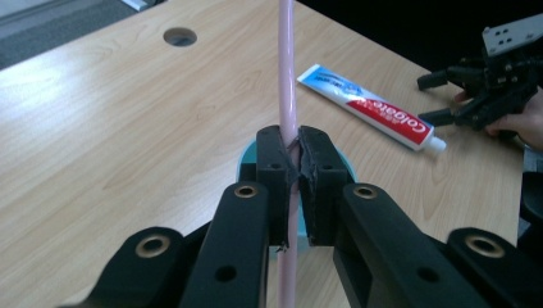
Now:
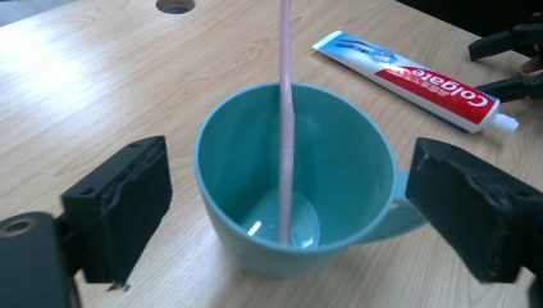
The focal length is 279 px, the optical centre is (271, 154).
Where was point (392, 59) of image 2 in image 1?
[358, 92]
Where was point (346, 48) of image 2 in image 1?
[323, 81]
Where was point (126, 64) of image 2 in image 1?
[145, 93]
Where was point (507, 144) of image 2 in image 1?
[441, 158]
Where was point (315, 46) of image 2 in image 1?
[299, 79]
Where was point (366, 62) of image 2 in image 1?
[339, 94]
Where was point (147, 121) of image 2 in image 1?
[170, 143]
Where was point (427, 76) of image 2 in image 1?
[384, 107]
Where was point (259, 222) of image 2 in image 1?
hidden
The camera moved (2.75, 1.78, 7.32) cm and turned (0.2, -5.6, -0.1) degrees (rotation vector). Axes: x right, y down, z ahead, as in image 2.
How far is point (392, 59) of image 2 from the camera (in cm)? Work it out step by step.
In image 1: (358, 92)
Lens distortion: small
Without the rotation = (358, 92) rotated by (-0.2, 5.6, 0.1) degrees = (389, 91)
Disparity in y = 91 − 59 = 32 px
Pixels from centre = 91 − 154 = -63 px
Depth = (focal length × move down − pixels from centre × move ahead) / disparity = (279 × 1.78 − (-63) × 7.32) / 32 = (496.62 − (-461.16)) / 32 = 957.78 / 32 = 29.9 cm
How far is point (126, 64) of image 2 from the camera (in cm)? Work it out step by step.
In image 1: (145, 93)
Lens distortion: small
Without the rotation = (145, 93) rotated by (-0.2, 5.6, 0.1) degrees = (177, 96)
Disparity in x = 177 − 126 = 51 px
Pixels from centre = 177 − 271 = -94 px
Depth = (focal length × move right − pixels from centre × move ahead) / disparity = (279 × 2.75 − (-94) × 7.32) / 51 = (767.25 − (-688.08)) / 51 = 1455.33 / 51 = 28.5 cm
